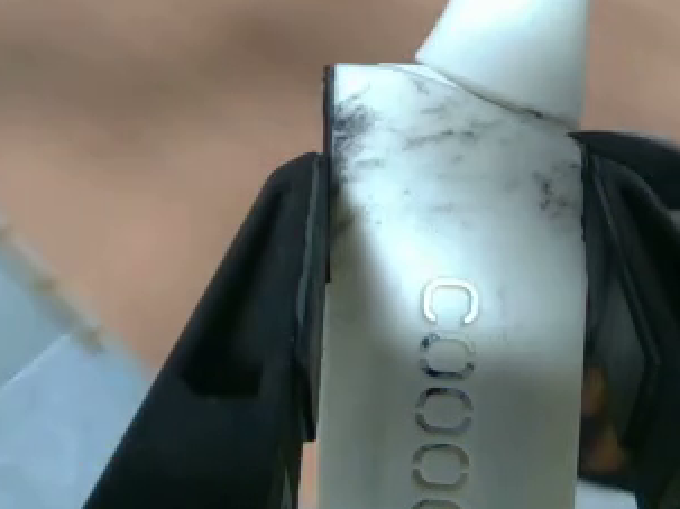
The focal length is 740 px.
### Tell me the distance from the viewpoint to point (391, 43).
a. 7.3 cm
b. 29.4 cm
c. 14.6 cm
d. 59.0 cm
d

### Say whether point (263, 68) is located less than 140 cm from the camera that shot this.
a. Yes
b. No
a

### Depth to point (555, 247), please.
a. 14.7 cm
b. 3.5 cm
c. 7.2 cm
a

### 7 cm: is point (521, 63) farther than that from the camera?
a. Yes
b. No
a

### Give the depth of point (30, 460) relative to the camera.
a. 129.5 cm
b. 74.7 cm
a

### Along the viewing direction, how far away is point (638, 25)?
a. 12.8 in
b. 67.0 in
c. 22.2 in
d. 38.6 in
c

